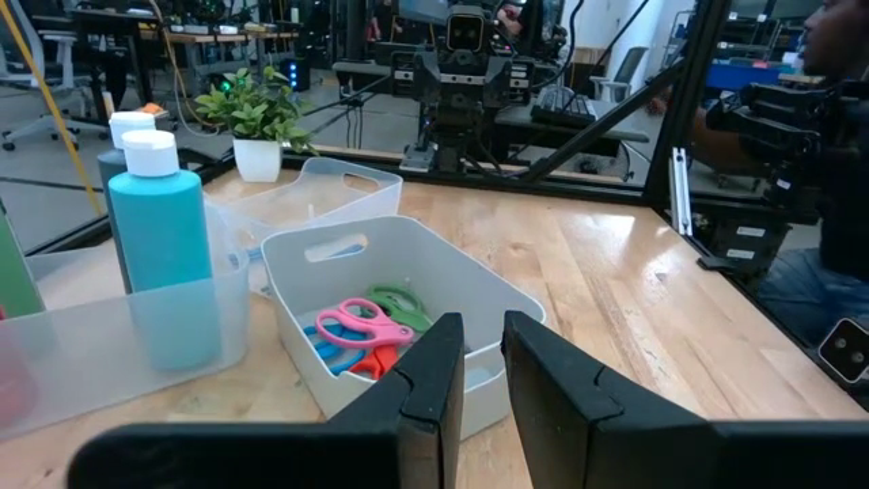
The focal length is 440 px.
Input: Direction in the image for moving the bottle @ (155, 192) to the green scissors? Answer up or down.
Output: down
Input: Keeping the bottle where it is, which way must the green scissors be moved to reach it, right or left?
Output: left
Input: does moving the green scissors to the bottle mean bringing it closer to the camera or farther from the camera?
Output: closer
